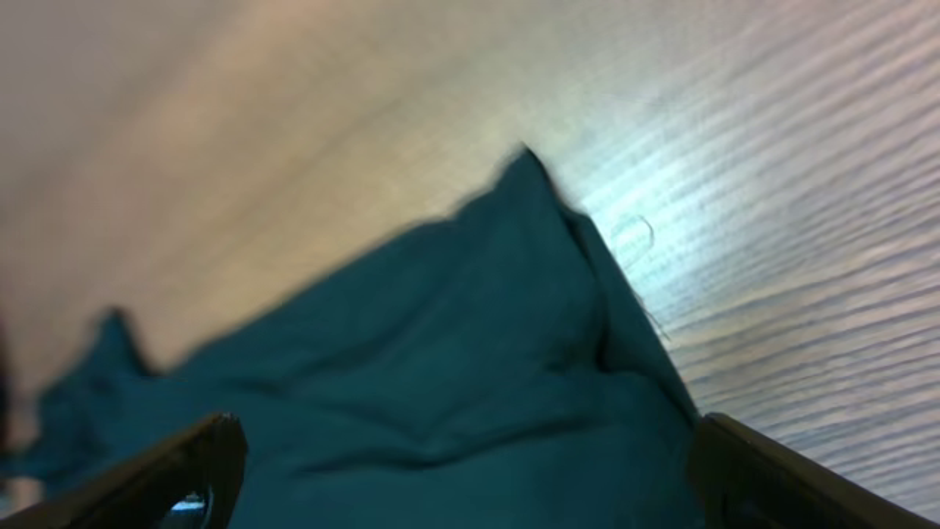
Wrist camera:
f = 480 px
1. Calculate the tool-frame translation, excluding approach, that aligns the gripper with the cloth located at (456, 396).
0.007 metres left / 0.134 metres down
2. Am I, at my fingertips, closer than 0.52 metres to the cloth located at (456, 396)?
yes
